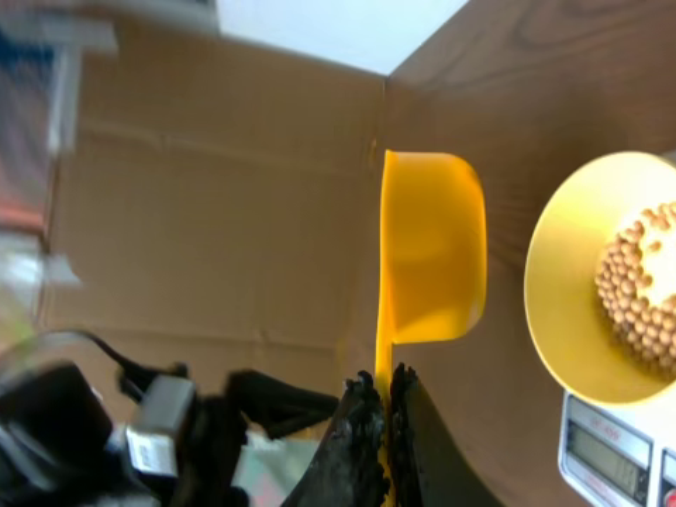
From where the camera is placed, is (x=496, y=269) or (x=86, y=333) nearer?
(x=496, y=269)

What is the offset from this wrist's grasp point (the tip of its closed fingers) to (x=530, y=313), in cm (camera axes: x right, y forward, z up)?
(10.5, 16.3, 0.0)

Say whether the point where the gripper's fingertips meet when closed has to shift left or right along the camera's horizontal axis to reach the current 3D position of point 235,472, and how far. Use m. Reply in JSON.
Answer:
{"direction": "left", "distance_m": 0.079}

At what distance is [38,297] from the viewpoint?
2.938ft

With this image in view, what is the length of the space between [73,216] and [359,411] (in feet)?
3.130

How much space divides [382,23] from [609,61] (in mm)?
482

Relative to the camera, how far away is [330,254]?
0.984 m

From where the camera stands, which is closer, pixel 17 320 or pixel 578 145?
pixel 578 145

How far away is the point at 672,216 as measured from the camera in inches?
8.25

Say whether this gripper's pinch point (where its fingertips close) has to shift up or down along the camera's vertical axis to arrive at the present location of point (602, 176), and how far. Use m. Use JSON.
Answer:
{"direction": "up", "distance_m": 0.073}

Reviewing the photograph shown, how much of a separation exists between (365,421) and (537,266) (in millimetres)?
216

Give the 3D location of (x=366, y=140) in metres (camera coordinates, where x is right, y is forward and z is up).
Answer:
(0.064, 0.980, 0.244)

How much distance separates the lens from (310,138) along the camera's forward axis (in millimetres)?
956

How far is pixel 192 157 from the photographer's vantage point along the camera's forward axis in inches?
36.05

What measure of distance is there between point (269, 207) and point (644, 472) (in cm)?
80.6

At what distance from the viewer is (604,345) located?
0.239 meters

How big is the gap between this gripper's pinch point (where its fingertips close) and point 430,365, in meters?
0.501

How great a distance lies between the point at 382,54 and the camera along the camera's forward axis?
0.863 m

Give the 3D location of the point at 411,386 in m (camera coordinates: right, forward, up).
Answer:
(0.014, 0.082, -0.024)

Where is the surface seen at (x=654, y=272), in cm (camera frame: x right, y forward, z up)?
(16.6, 22.6, -1.0)

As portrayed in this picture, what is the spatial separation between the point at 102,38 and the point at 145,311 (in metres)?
0.517

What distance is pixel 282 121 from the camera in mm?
941

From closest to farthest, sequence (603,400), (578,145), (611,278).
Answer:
(603,400)
(611,278)
(578,145)

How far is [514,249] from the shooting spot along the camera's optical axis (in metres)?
0.424

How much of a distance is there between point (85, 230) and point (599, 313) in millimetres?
902

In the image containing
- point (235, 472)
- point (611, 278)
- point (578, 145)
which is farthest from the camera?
point (578, 145)
